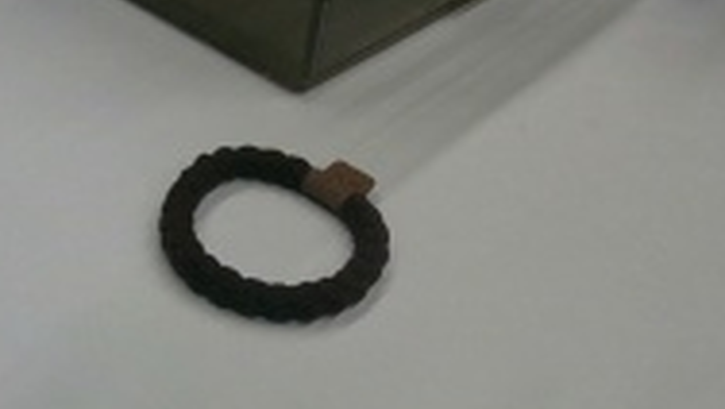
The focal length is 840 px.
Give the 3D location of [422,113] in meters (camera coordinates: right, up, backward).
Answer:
(0.019, 0.029, -0.283)

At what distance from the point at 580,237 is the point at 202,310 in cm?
11.5

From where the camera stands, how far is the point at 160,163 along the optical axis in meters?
0.23

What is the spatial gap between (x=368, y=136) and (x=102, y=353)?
118 millimetres

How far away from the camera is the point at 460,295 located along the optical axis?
216mm

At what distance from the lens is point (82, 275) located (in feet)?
0.64

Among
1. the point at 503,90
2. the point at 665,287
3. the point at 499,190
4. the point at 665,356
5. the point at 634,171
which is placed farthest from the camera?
the point at 503,90

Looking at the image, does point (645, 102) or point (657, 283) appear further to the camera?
point (645, 102)

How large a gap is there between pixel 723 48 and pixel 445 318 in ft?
0.77

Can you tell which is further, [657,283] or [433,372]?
[657,283]

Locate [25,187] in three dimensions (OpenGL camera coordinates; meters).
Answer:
(-0.088, 0.004, -0.214)

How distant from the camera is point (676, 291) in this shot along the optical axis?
237 mm

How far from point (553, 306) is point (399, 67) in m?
0.12

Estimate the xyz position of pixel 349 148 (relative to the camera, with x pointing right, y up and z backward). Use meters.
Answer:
(-0.005, 0.016, -0.258)

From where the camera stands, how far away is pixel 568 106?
0.31 meters

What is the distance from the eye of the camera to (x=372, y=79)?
29.4 centimetres

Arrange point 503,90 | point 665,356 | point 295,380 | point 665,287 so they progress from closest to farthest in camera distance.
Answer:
point 295,380, point 665,356, point 665,287, point 503,90

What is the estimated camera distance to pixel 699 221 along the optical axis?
10.47 inches

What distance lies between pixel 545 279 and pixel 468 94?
0.09m

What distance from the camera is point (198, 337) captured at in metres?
0.19

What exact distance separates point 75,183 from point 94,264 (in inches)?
1.27

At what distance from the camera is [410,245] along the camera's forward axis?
228 millimetres

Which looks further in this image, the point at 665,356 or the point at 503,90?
the point at 503,90
